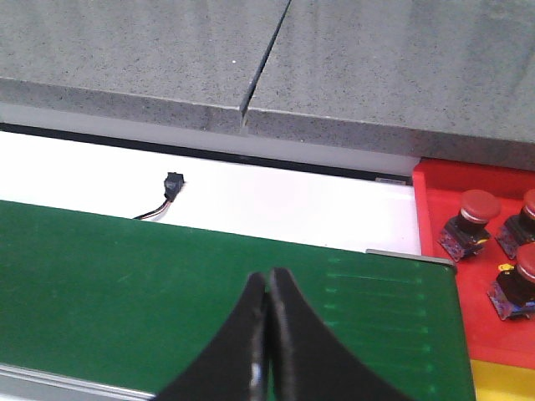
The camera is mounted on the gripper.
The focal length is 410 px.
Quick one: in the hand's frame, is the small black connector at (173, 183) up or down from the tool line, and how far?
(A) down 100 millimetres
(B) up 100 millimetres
A
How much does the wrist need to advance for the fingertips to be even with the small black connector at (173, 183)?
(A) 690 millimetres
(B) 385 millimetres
B
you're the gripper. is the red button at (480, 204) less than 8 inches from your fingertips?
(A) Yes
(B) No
B
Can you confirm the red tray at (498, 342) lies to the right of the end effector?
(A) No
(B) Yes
B
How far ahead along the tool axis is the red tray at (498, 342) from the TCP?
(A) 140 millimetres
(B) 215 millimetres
B
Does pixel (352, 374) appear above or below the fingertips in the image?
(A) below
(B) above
A
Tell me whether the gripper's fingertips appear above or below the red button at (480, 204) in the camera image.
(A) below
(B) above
A
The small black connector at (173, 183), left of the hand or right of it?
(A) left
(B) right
A
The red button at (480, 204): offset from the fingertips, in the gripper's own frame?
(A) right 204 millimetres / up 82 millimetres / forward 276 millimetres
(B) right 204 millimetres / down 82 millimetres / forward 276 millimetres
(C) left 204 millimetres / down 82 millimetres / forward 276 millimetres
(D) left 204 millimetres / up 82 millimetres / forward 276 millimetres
B
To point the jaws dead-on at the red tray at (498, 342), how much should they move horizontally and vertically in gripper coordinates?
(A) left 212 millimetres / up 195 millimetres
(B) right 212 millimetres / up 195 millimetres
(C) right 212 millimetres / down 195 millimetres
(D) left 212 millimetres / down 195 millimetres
C
